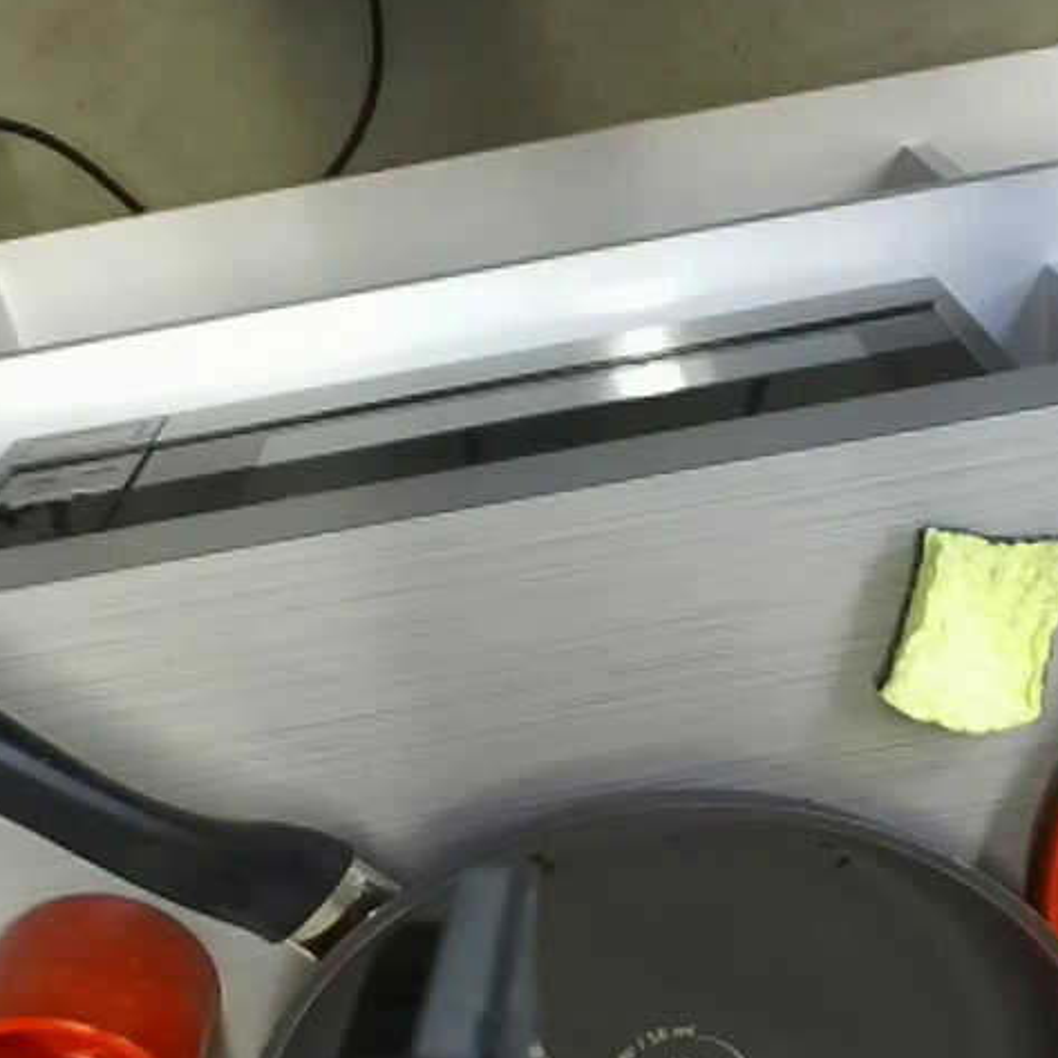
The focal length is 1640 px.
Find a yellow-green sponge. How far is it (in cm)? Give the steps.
Location: (983, 631)
Opposite edges: (951, 731), (1001, 537)
Size in the image = sqrt((1001 - 951)**2 + (731 - 537)**2) = 200 px
Real size ~ 6.7 cm
Distance = focal length * real size / size in the image = 1640 * 6.7 / 200 = 54.9 cm
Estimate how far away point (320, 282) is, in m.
1.314
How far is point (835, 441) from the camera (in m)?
0.510
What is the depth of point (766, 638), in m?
0.538
